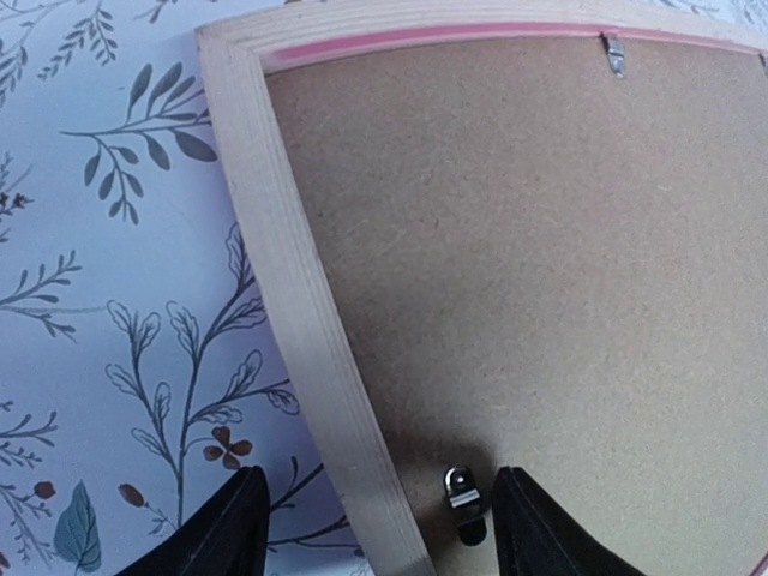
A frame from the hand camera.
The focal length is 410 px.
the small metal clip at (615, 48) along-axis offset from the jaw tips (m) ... 0.077
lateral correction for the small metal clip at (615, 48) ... right
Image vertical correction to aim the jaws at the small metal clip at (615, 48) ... up
